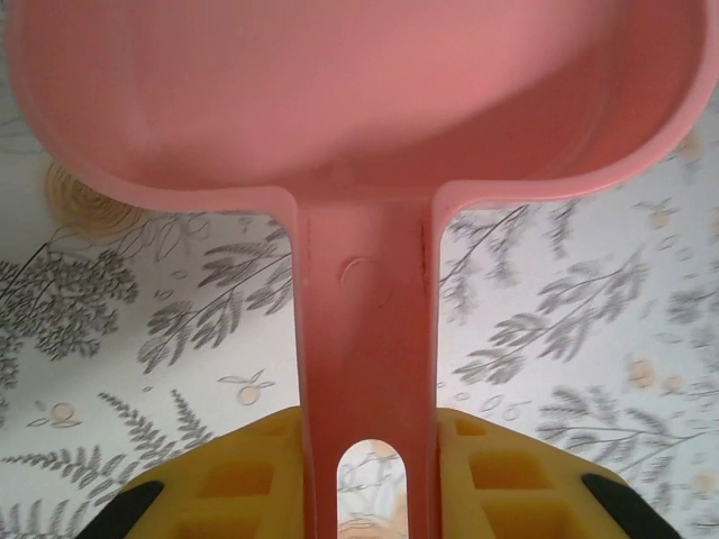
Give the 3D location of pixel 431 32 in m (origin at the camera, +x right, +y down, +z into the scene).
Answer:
(0.017, -0.059, 0.108)

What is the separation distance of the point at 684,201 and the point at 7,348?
1.011ft

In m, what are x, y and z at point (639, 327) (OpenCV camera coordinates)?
(0.134, 0.028, 0.211)

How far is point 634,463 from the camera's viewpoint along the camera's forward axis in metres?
0.21

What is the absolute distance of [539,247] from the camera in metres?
0.20

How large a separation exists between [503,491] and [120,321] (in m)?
0.17

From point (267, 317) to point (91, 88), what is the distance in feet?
0.36

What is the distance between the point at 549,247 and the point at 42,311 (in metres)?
0.22

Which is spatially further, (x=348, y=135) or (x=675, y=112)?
(x=348, y=135)

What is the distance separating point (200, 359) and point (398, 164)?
0.12m

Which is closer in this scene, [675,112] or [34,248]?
[675,112]

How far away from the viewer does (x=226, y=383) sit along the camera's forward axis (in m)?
0.18

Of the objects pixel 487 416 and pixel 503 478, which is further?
pixel 487 416

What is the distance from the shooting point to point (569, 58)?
0.344ft

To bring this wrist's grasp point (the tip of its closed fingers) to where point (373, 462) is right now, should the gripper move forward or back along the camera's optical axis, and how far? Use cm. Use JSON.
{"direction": "forward", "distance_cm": 9.9}

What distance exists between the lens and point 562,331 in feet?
0.67

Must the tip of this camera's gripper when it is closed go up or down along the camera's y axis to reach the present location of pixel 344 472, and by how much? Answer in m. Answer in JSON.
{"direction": "down", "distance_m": 0.054}

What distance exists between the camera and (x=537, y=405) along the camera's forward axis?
0.670 feet

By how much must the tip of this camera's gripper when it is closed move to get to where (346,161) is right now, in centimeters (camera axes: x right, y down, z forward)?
(-0.6, -6.1, 1.5)

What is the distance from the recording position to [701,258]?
21.5 centimetres

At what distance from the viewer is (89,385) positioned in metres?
0.18

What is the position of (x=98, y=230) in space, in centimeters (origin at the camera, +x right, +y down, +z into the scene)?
(-10.7, -1.6, 17.5)

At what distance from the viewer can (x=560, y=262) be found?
0.668ft

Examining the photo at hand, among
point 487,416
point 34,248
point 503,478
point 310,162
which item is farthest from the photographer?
point 487,416

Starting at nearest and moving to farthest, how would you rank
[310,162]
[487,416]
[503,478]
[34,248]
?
1. [503,478]
2. [310,162]
3. [34,248]
4. [487,416]

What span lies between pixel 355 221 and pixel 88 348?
155mm

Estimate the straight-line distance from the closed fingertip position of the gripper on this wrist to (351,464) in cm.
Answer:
11.0
